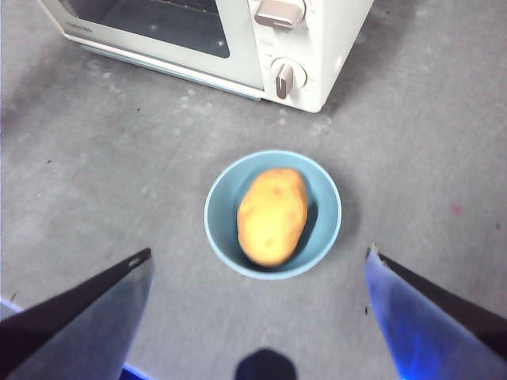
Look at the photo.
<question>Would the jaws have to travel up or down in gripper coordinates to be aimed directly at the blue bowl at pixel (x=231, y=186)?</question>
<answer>Down</answer>
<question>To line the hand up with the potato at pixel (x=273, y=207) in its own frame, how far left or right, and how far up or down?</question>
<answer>Right 1.3 cm and down 5.7 cm</answer>
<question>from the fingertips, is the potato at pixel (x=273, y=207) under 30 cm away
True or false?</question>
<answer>True</answer>
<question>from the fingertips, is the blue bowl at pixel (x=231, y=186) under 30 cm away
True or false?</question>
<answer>True</answer>
